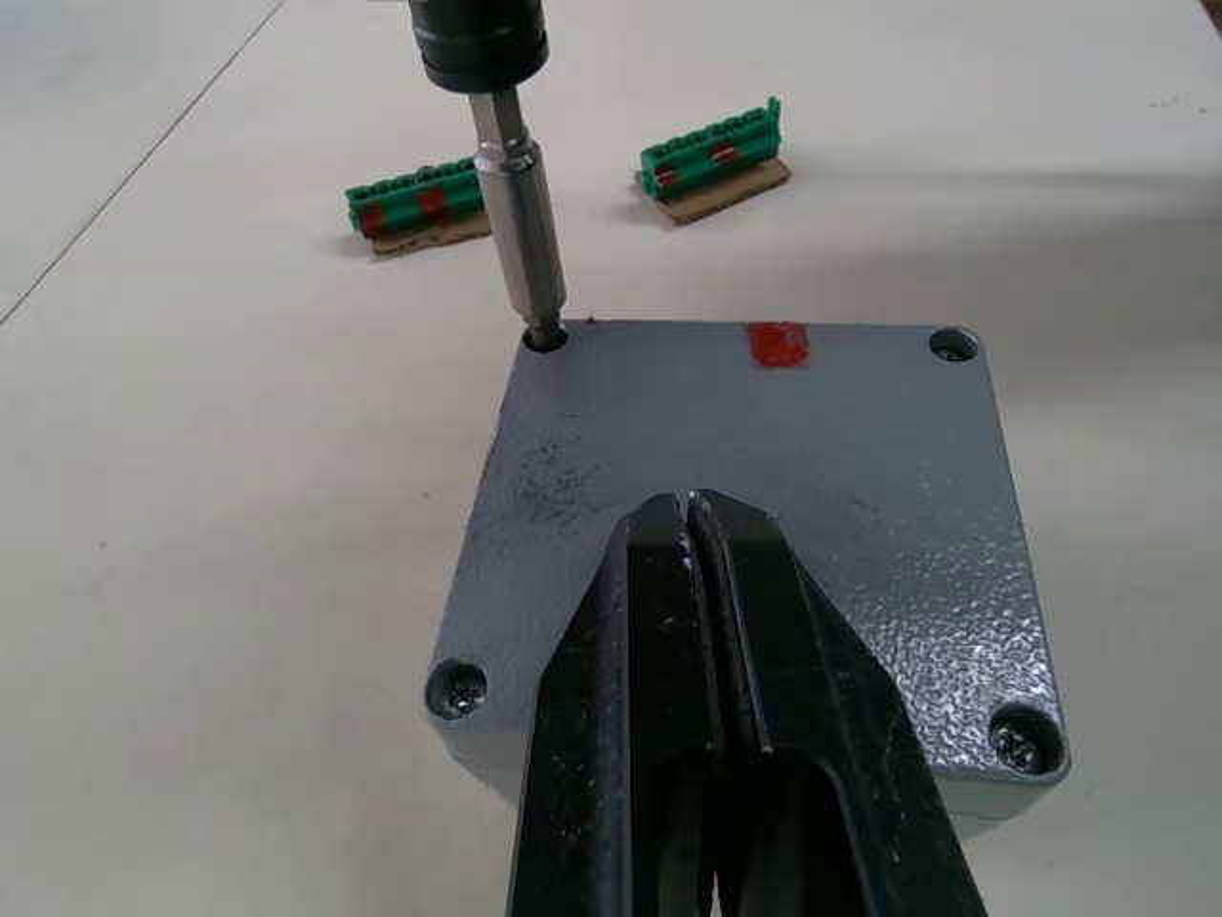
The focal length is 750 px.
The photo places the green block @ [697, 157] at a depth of 9 in.
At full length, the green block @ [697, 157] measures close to 2 in.
